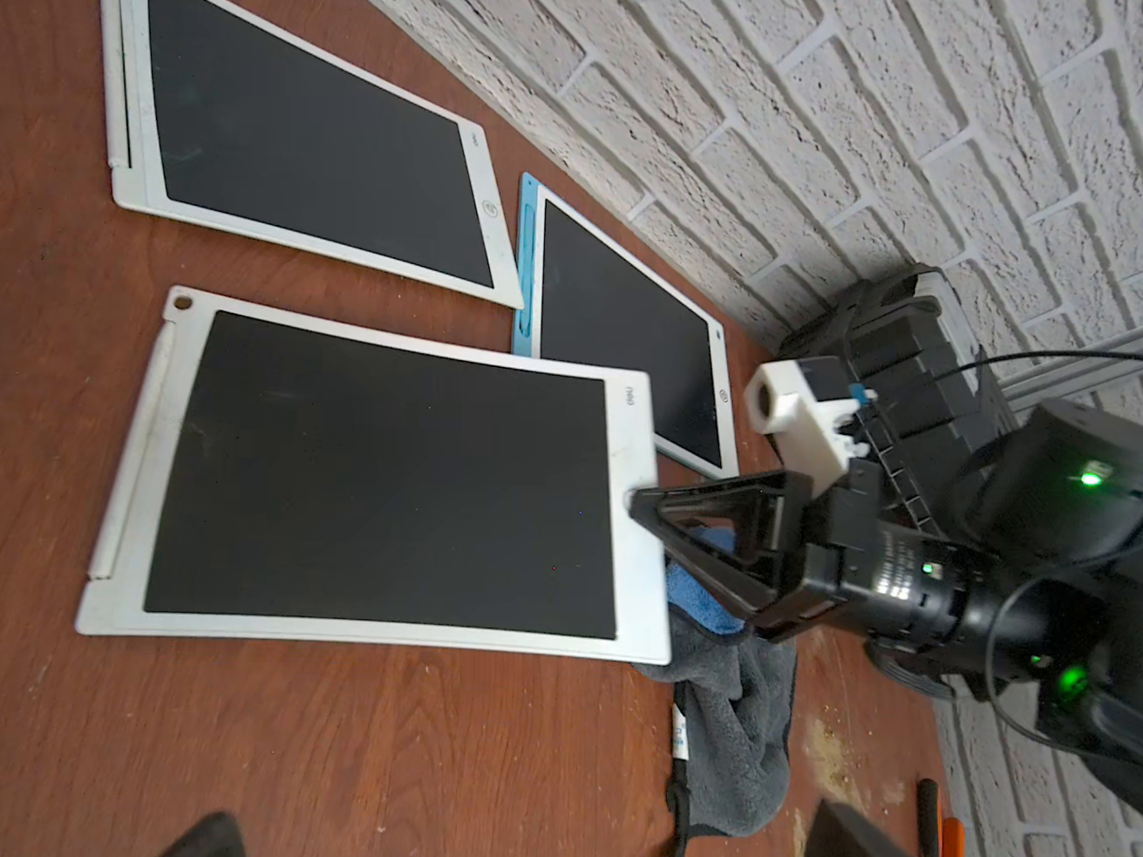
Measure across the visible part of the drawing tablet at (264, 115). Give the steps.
Physical size ≈ 24.4 cm
Edge pixels: (104, 74), (492, 174)
Apparent size = √((492 − 104)² + (174 − 74)²) = 401 px
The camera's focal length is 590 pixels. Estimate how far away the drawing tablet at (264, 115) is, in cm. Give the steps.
Depth = focal length × physical size / apparent size = 590 × 24.4 / 401 = 35.9 cm
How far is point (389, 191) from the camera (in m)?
0.391
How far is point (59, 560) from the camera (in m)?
0.234
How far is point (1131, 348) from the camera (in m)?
0.698
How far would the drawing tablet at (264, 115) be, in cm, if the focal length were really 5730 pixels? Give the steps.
Depth = focal length × physical size / apparent size = 5730 × 24.4 / 401 = 348.7 cm
